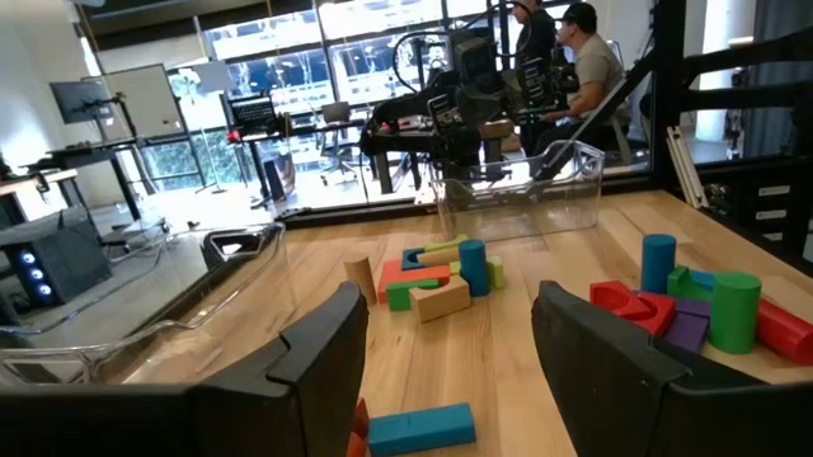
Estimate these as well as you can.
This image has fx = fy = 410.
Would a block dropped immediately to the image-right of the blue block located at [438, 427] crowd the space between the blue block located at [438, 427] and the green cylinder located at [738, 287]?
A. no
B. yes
B.
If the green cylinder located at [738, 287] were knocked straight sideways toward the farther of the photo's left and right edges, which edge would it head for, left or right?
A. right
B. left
B.
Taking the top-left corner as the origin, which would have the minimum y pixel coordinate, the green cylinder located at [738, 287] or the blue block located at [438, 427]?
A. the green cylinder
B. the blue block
A.
